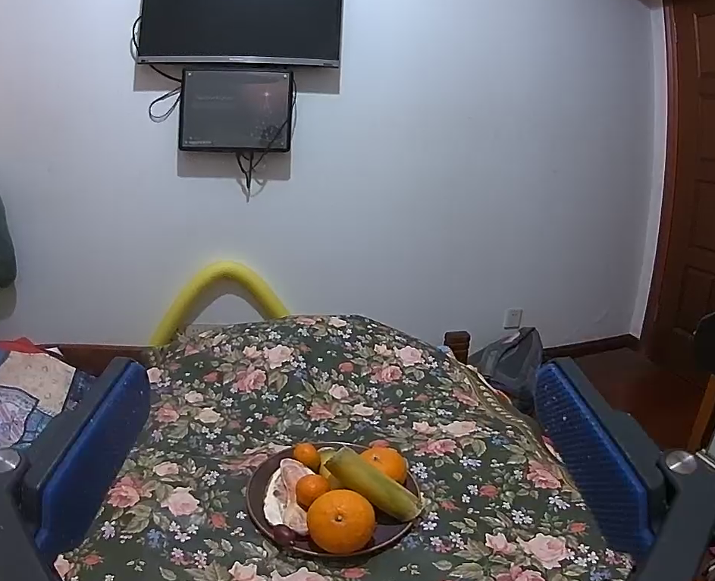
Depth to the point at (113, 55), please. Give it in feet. 4.5 feet
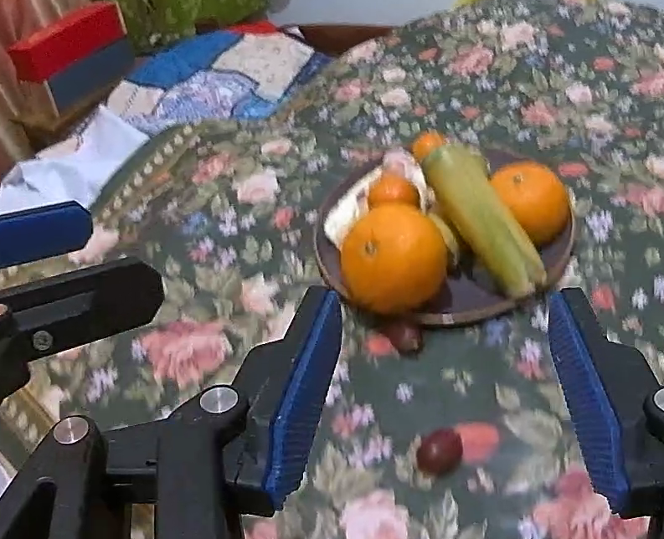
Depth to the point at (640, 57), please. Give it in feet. 1.8 feet
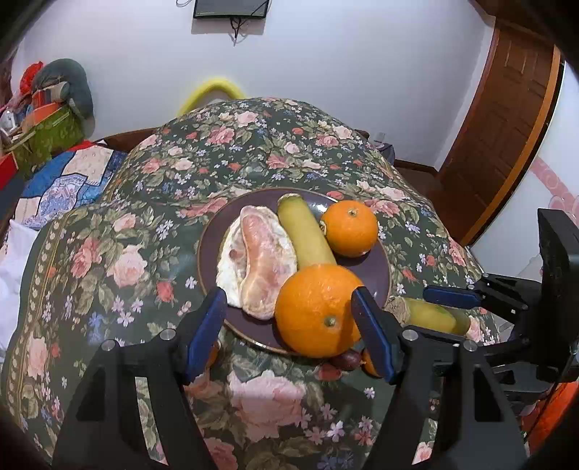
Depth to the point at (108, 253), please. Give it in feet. 0.6 feet
